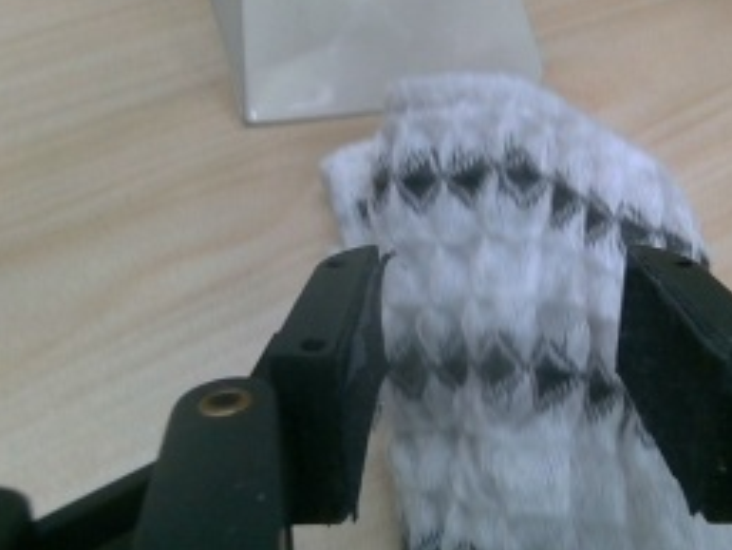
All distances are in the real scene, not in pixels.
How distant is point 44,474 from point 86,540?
0.272ft

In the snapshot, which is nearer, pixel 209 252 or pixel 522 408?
pixel 522 408

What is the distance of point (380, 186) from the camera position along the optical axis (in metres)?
0.145

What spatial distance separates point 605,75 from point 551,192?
2.30 inches

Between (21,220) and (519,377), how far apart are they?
0.413 ft

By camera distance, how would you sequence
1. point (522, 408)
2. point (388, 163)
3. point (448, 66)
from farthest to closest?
point (448, 66)
point (388, 163)
point (522, 408)

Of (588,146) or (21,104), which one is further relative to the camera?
(21,104)

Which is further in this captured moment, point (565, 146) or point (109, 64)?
point (109, 64)

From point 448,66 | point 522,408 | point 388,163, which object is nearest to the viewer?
point 522,408

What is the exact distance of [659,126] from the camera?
163 mm

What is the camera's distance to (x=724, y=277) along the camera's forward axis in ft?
0.477

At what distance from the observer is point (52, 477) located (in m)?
0.137

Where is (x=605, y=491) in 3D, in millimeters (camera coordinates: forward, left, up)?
(120, -48, -43)

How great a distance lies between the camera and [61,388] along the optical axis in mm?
144

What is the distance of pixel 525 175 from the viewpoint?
137mm

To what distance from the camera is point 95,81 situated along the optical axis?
0.586 feet

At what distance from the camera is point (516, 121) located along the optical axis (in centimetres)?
14.2

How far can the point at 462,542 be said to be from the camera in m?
0.119

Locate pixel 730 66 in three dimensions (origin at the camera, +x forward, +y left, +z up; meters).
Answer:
(0.169, -0.108, 0.062)

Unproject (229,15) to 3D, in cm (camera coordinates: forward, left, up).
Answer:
(18.5, 4.0, 7.6)

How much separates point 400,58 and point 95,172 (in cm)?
8.7

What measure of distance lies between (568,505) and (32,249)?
0.136 meters

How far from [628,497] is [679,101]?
0.368 ft
